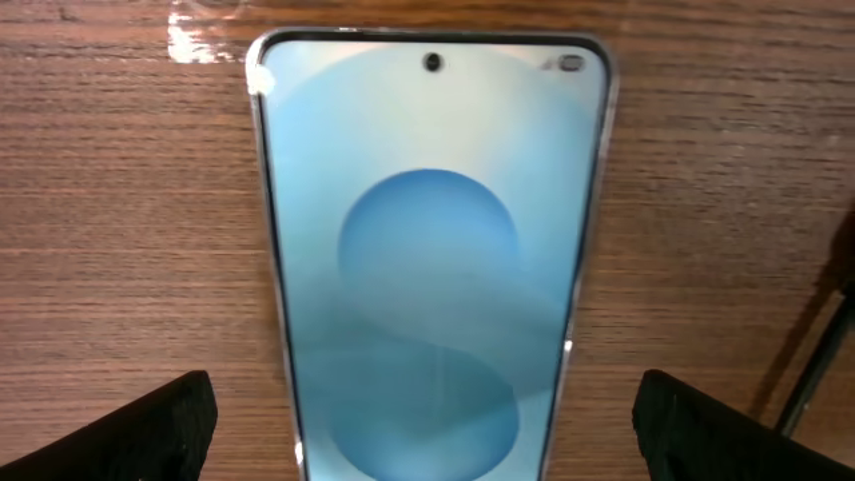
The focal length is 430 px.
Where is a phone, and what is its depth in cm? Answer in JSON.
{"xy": [432, 132], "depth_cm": 9.3}
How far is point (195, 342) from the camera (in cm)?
11.3
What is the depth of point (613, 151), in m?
0.097
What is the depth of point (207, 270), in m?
0.105
